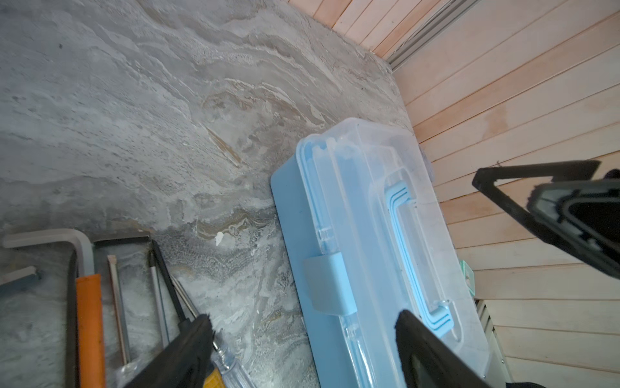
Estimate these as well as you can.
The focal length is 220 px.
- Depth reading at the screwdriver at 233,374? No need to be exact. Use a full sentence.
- The screwdriver at 233,374 appears at a camera distance of 0.18 m.
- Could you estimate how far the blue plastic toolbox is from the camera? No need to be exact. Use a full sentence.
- In this image, the depth of the blue plastic toolbox is roughly 0.18 m.
